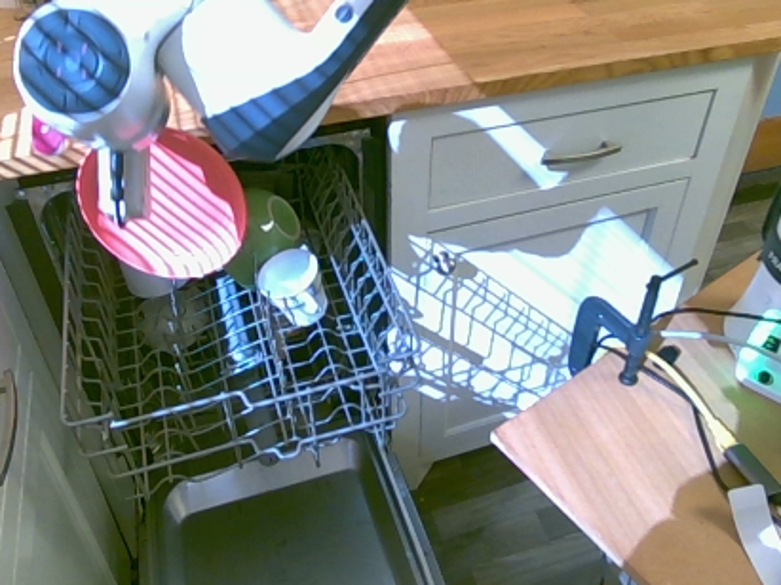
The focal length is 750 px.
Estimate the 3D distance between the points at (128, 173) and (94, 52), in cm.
18.9
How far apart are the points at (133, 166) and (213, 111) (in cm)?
14.9
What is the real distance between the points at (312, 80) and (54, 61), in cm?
16.4
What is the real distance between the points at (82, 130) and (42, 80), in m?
0.044
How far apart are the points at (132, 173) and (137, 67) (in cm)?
17.9
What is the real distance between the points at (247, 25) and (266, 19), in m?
0.018
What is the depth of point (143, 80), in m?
0.493
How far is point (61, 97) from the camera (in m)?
0.466
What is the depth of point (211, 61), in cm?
51.3
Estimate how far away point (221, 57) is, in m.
0.512
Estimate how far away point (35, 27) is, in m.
0.460
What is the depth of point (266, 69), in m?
0.516
